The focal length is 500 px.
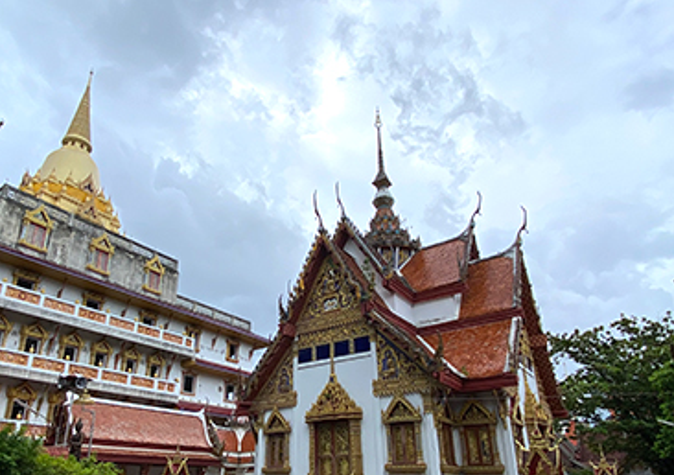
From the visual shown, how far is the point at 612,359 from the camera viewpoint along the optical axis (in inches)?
1118

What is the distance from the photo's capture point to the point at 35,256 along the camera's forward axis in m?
23.7

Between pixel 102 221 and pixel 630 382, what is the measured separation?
109ft

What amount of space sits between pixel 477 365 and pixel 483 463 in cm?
271

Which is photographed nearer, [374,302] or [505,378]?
[505,378]

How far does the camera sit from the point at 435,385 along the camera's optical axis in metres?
14.0

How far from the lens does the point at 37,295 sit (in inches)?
875

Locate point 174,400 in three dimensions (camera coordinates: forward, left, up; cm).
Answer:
(2627, 902, -905)

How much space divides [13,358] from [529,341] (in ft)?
69.3

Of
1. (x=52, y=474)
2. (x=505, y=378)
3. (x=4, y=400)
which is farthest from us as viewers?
(x=4, y=400)

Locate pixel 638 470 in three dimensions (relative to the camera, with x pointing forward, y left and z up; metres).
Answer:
(32.65, -19.53, -15.33)

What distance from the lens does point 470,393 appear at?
14.1 metres

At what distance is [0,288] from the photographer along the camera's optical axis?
21.0 m

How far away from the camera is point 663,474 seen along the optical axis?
2593cm

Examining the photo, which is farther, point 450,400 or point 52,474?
point 450,400

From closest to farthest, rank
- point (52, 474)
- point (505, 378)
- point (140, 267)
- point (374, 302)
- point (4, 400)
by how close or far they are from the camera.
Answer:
point (52, 474)
point (505, 378)
point (374, 302)
point (4, 400)
point (140, 267)

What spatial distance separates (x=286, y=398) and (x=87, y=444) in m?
7.23

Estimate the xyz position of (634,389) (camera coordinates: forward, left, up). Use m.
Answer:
(25.74, -14.85, -7.80)

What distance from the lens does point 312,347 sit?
56.8ft

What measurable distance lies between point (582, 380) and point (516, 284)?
49.5 feet

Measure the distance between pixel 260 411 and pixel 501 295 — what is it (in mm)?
9229

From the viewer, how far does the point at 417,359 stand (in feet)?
47.5

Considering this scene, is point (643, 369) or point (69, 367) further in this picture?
point (643, 369)
